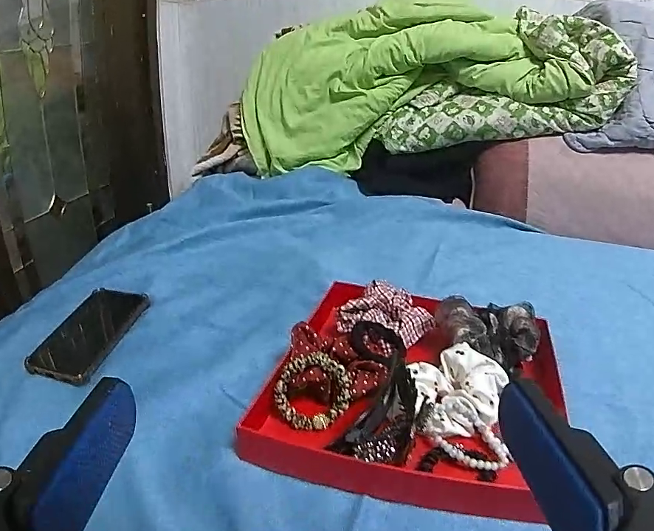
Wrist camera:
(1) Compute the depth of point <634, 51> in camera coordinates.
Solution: 703mm.
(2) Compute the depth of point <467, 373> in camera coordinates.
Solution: 346mm.
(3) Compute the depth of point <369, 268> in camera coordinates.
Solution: 601mm.
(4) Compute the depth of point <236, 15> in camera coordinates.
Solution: 1098mm.
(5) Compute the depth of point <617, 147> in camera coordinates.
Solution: 733mm.
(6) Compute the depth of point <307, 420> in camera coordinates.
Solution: 330mm.
